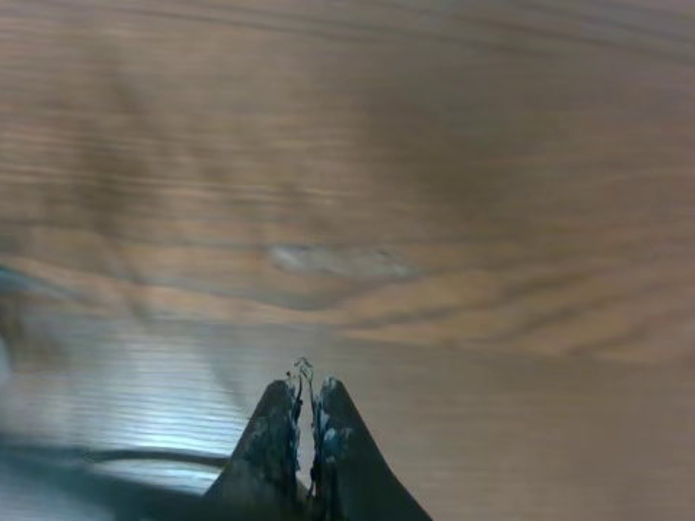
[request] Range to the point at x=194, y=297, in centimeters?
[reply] 28.3 centimeters
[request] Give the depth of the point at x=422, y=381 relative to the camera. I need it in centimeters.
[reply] 29.2 centimeters
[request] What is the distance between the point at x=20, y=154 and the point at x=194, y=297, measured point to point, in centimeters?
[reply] 14.7 centimeters
